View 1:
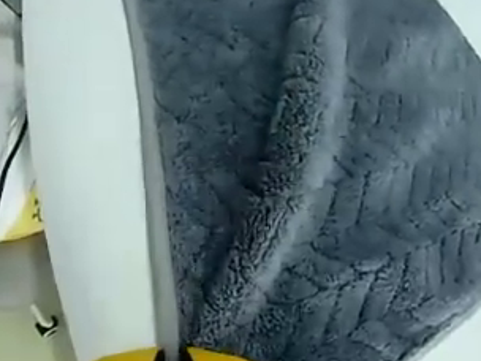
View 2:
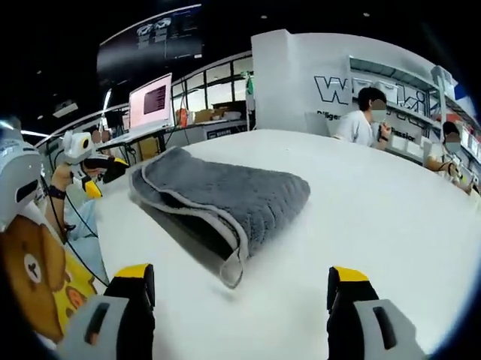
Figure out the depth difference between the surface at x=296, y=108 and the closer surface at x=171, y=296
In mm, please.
2110
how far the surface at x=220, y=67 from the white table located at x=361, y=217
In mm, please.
4599
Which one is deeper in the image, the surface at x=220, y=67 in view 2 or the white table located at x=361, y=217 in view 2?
surface at x=220, y=67 in view 2
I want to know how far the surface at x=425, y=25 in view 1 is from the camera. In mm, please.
245
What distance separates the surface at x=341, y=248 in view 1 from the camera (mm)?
148
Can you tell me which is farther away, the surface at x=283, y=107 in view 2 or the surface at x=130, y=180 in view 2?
surface at x=283, y=107 in view 2
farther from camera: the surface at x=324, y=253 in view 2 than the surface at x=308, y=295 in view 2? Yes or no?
Yes
